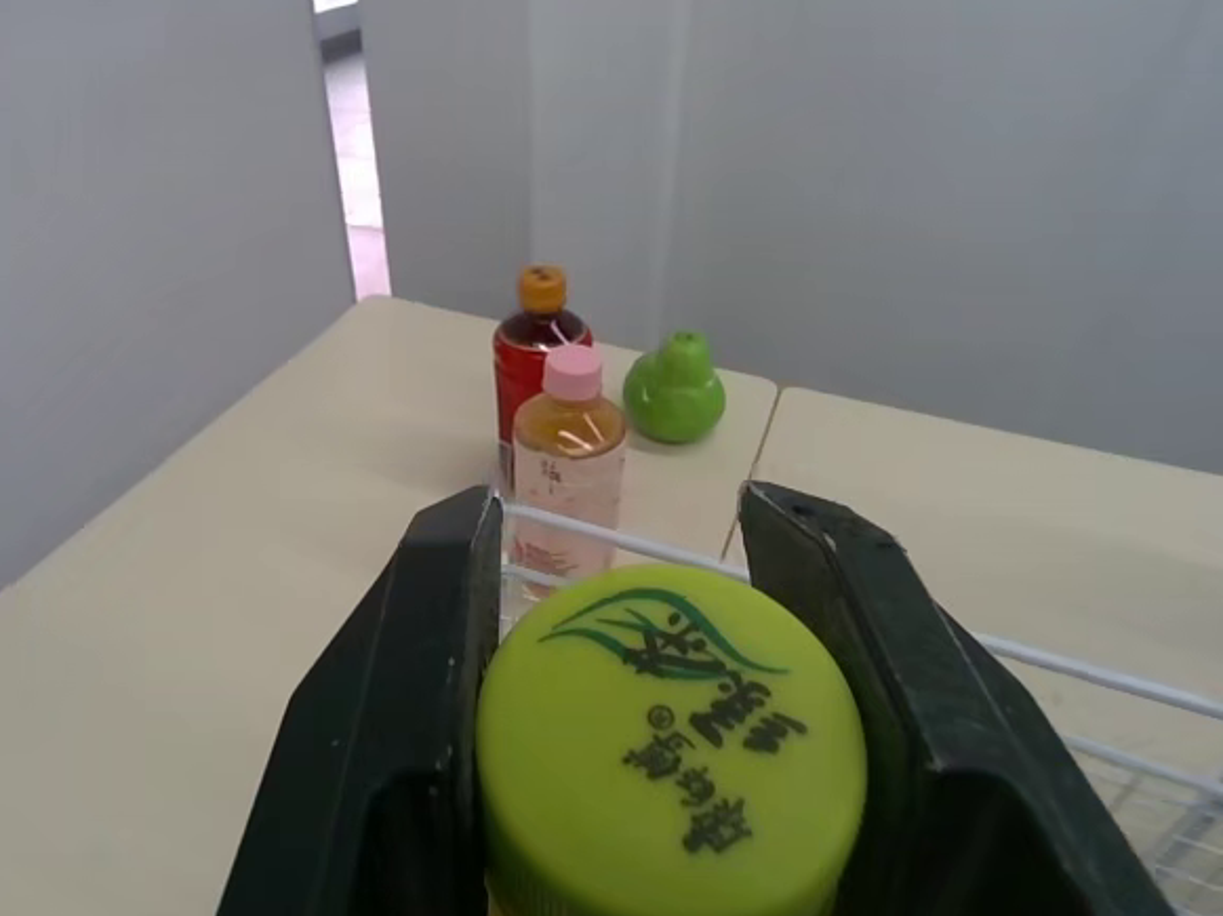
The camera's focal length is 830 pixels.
Q: Not the length, the width: how wide is the bottle cap at (571, 365)? Tell me briefly.
A: It measures about 2.8 centimeters.
